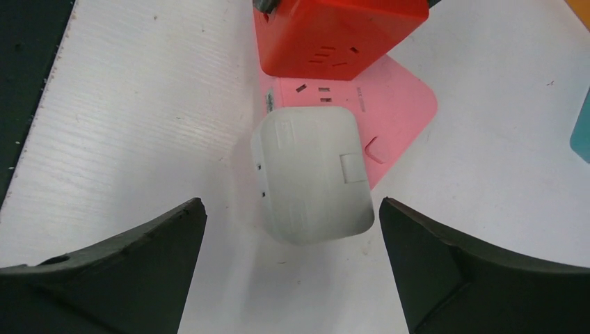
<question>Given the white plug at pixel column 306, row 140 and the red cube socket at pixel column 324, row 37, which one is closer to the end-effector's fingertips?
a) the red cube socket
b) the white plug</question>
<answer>b</answer>
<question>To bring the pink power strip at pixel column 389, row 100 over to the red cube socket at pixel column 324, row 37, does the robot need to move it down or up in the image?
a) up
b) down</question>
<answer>a</answer>
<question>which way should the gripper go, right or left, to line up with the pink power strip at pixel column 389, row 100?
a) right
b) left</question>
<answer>a</answer>
